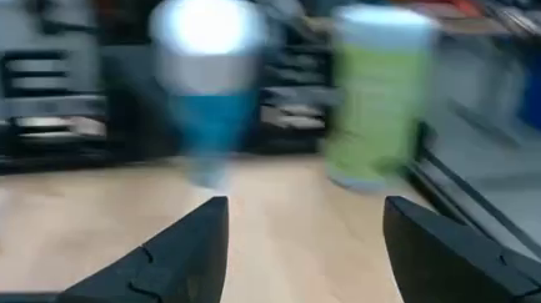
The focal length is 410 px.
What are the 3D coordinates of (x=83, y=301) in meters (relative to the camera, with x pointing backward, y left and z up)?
(-0.039, 0.018, -0.014)

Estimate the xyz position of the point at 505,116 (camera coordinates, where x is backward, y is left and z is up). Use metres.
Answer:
(-3.117, -1.812, 0.271)

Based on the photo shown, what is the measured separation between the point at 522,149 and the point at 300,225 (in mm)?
2695

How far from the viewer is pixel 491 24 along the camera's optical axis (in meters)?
2.320

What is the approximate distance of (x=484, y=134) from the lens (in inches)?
110.07

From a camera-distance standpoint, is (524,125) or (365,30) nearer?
(365,30)

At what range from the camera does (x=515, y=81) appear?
329.8 centimetres

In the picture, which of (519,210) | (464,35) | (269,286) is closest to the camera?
(269,286)

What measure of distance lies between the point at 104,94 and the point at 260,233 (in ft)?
0.910

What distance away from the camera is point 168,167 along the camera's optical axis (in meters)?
0.558

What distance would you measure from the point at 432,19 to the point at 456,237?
100.37 inches

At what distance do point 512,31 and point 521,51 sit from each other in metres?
0.684

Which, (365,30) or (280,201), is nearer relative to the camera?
(365,30)

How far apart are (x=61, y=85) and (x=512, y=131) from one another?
10.554ft

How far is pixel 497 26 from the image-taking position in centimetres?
231.0

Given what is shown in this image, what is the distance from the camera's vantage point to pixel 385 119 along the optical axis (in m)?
0.474

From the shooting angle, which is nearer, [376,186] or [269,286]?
[269,286]

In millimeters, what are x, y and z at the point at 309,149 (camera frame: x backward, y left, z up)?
(-605, -58, 4)

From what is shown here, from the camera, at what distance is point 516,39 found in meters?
2.521

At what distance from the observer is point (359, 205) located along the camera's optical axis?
0.500 metres

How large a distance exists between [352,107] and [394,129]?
57 millimetres

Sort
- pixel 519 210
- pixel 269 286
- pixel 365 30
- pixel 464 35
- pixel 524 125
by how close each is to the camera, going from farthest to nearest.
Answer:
pixel 524 125
pixel 464 35
pixel 519 210
pixel 365 30
pixel 269 286

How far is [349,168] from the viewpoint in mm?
512
